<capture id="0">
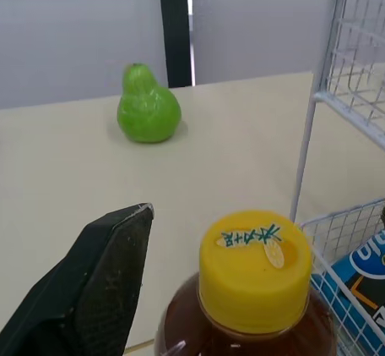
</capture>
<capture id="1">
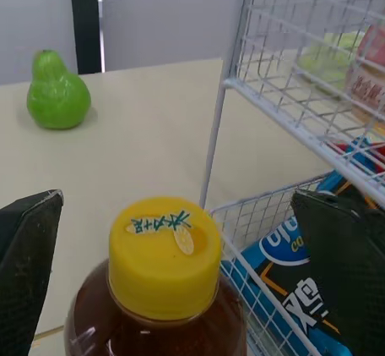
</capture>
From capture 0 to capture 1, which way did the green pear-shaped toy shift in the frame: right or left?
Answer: Left.
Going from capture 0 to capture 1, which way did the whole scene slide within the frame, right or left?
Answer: Left.
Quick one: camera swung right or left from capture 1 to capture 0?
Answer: Left.
